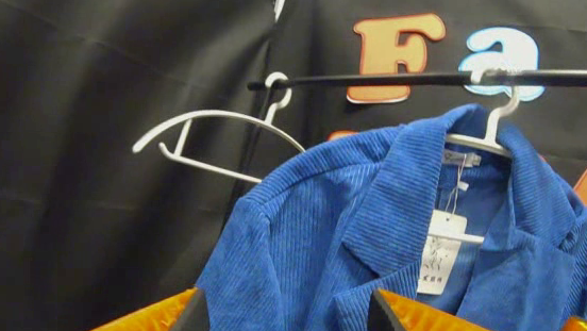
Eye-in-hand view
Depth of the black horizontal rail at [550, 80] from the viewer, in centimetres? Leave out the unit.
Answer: 24.1
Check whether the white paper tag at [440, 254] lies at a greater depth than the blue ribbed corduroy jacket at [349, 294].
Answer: yes
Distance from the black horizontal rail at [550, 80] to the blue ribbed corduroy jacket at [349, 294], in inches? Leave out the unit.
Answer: 10.9
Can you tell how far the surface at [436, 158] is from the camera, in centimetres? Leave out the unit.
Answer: 23.7
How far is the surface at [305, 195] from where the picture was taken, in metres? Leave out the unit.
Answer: 0.268
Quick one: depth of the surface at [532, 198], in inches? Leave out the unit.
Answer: 9.8
